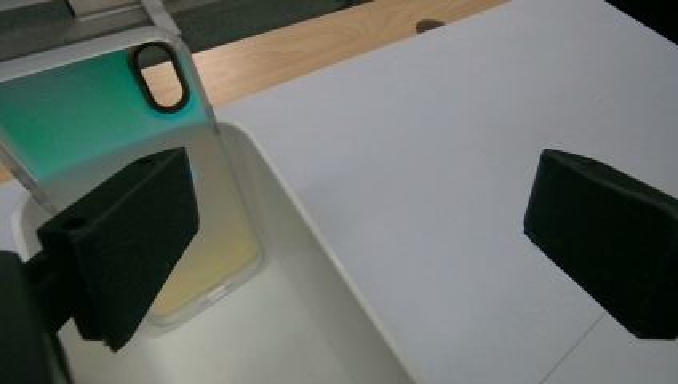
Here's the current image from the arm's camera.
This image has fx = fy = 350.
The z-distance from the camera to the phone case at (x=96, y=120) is 13.5 cm.
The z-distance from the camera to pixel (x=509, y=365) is 21.3 cm.
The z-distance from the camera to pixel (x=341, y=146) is 28.7 cm.
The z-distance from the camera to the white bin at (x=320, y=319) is 20.6 cm.
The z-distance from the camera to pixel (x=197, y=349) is 19.4 cm.
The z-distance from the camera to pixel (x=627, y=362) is 22.3 cm.
